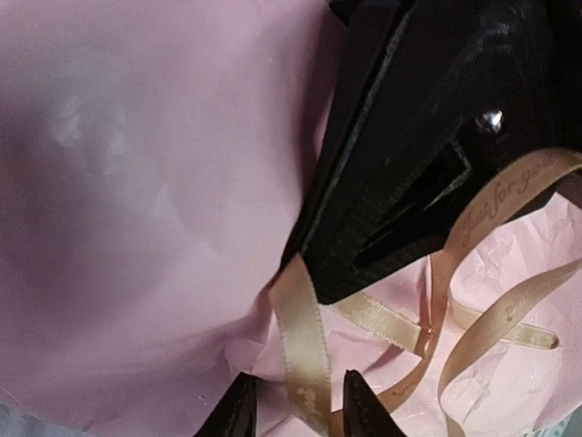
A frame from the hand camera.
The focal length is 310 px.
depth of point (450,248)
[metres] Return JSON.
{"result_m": 0.079}

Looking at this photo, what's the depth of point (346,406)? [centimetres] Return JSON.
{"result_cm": 8.0}

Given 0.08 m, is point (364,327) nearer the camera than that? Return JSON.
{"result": false}

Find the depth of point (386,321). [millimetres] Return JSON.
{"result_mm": 103}

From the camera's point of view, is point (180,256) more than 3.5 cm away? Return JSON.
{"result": true}

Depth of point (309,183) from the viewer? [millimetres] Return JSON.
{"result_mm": 84}

